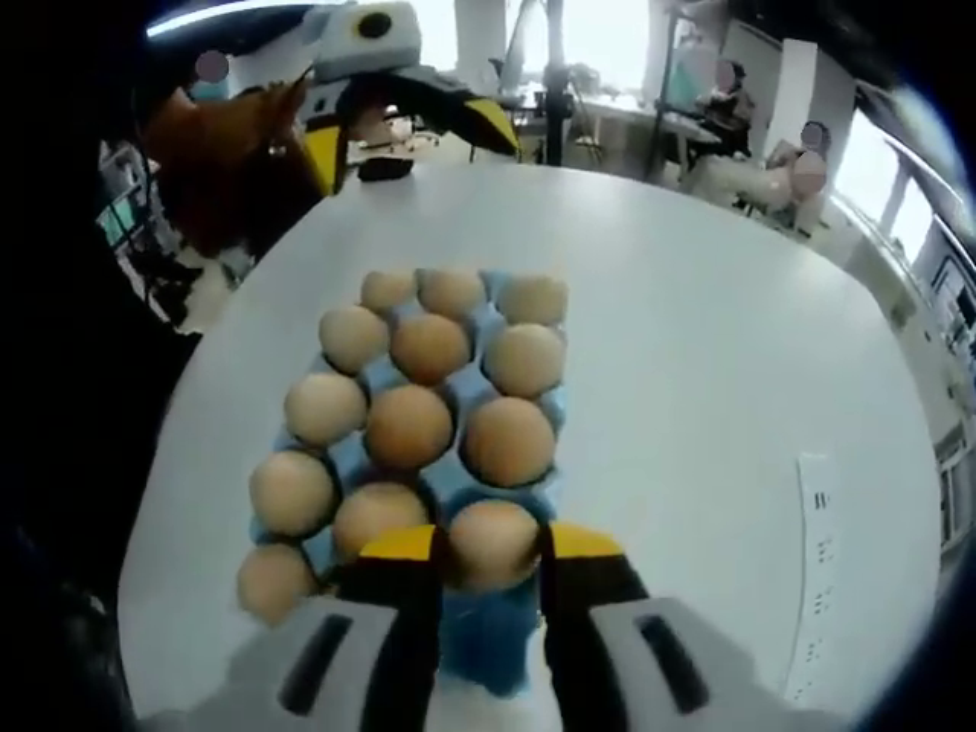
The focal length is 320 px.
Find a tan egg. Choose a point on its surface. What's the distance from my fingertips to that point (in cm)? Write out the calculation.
Where the fingertips would meet: at (519, 507), depth ≈ 12.8 cm
Tan egg: at (510, 438), depth ≈ 12.8 cm
Ahead = object depth − fingertip depth = 12.8 − 12.8 = 0.0 cm
Right of the fingertips ≈ -0.4 cm
Down from the fingertips ≈ -3.0 cm
Total distance = √(ahead² + right² + down²) = √(0.0² + (-0.4)² + (-3.0)²) = 3.0 cm
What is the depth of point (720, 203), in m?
1.37
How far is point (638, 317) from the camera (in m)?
0.23
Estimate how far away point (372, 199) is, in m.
0.38
